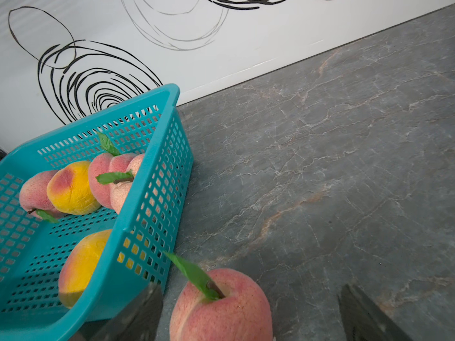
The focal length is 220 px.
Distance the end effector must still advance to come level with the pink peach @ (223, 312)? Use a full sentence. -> Depth-wise, along the approach, the pink peach @ (223, 312) lies in front of the fingers by 0.016 m.
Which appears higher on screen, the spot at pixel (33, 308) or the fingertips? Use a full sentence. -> The fingertips are higher in the image.
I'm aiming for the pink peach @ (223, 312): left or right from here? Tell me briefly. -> Measured against the claw, the pink peach @ (223, 312) lies left.
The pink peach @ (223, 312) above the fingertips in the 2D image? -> No.
